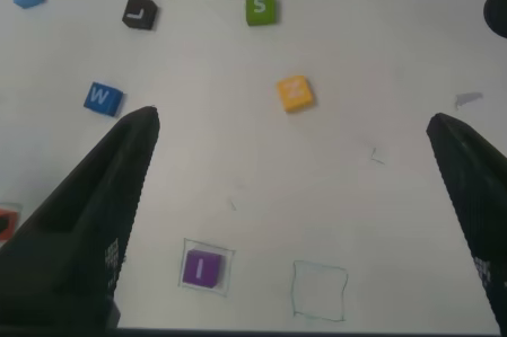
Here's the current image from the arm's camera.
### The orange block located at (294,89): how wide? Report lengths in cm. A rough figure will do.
3 centimetres

